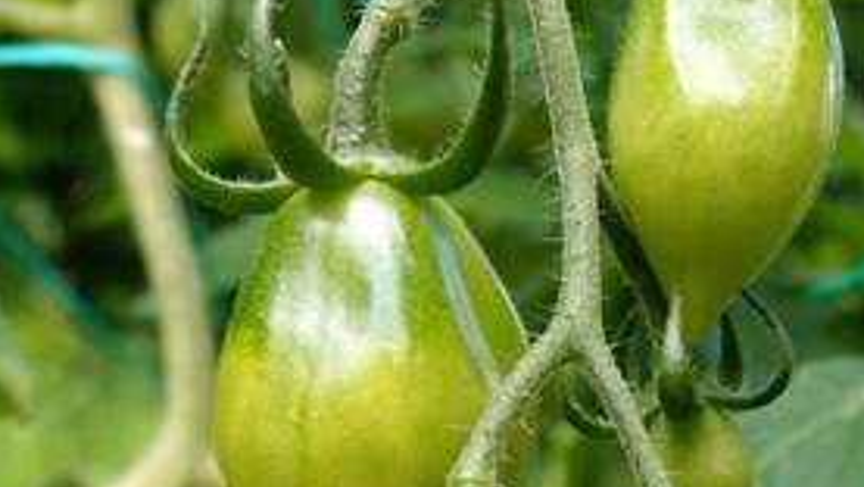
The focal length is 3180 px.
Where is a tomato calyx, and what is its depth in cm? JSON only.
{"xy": [313, 154], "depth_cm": 32.0}
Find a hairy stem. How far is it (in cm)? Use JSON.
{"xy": [394, 26], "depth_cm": 32.9}
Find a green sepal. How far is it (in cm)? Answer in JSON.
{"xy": [279, 101], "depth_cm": 31.3}
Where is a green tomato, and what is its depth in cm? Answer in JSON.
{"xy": [722, 107], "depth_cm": 32.5}
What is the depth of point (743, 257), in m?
0.335
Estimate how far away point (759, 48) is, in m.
0.326
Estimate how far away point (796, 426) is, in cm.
47.7
